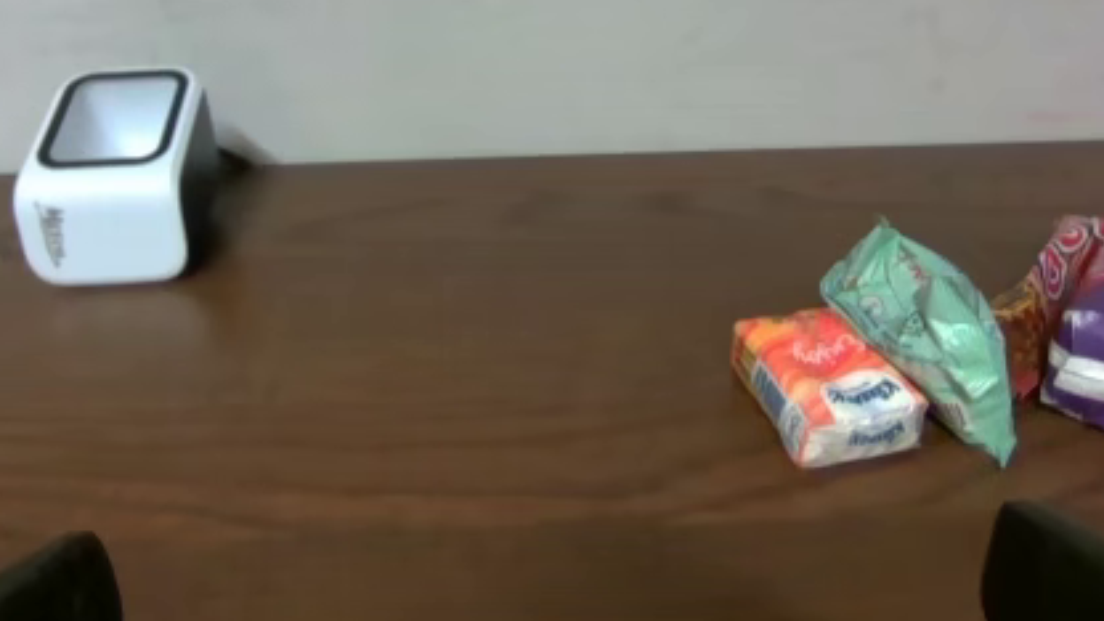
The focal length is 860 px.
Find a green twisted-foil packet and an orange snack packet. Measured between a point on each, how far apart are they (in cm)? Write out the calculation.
Green twisted-foil packet: pixel (924, 333), depth ≈ 34.6 cm
Orange snack packet: pixel (824, 386), depth ≈ 34.9 cm
Offset across the image ≈ 4.6 cm
Depth offset = 34.9 − 34.6 = 0.3 cm
Straight-line distance = √(offset across the image² + depth offset²) = √(4.6² + 0.3²) = 4.6 cm
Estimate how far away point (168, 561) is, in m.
0.312
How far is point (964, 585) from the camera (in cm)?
29.6
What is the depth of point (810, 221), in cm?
52.5
